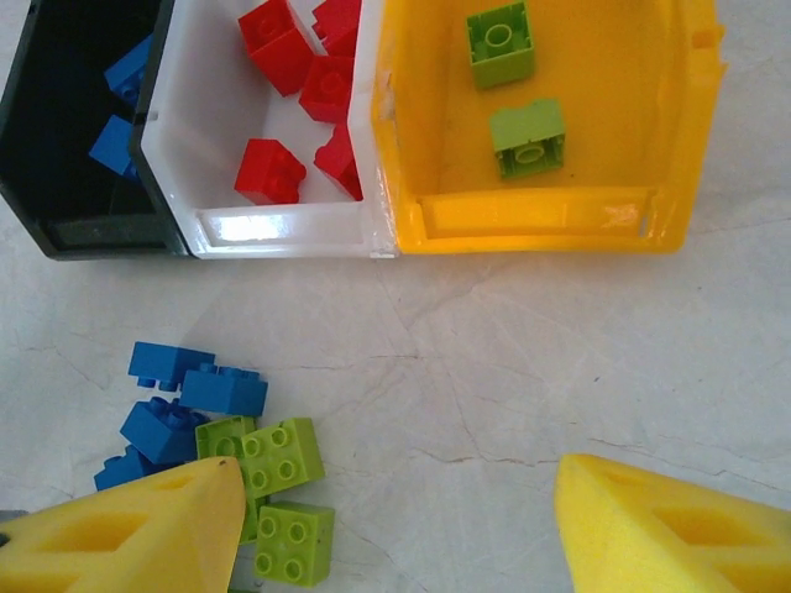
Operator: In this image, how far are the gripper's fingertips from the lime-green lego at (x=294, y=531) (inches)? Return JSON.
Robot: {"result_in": 6}
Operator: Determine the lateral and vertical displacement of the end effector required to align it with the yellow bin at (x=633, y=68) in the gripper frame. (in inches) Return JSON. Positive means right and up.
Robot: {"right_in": 5, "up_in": 3}
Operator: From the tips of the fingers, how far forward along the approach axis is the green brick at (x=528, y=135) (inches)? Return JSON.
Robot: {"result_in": 6}
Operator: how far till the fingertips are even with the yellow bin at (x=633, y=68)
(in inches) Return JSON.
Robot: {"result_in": 8}
